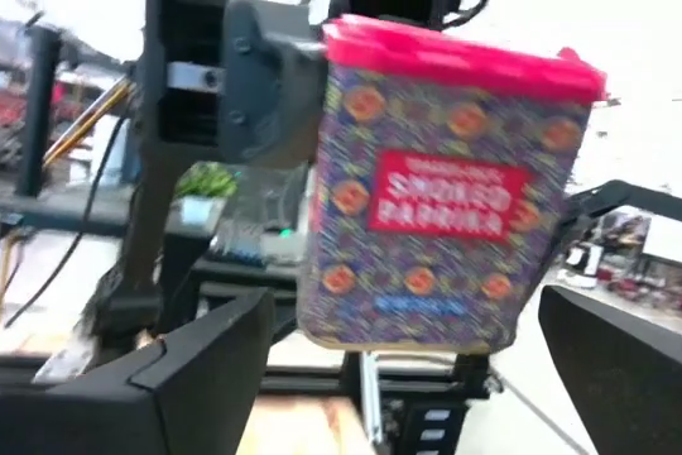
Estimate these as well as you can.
(1) Do the fingers need to come up or go down in the wrist cam's view to aim at the tin at [438, 204]?
Solution: Up.
(2) Looking at the image, how far left or right of the fingertips is the tin at [438, 204]?
Solution: Right by 0.6 cm.
